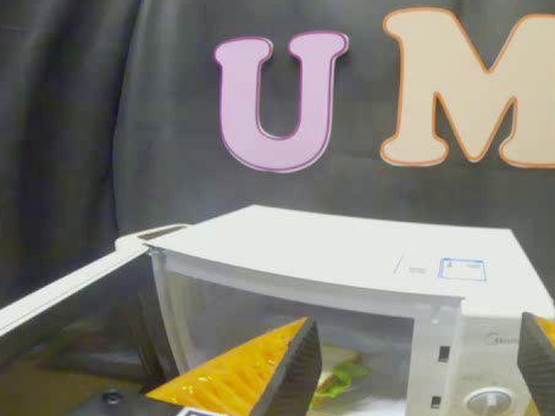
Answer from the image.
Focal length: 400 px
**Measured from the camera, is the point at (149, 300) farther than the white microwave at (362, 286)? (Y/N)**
Y

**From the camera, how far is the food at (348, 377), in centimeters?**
45.4 cm.

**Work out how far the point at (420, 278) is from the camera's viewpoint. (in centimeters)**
It's 34.9 cm away.

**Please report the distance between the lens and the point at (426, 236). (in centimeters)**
It's roughly 49.7 cm from the lens.

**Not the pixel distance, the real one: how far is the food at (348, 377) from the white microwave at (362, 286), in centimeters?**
Somewhere around 20.4 cm.

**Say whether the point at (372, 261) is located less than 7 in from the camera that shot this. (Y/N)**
N

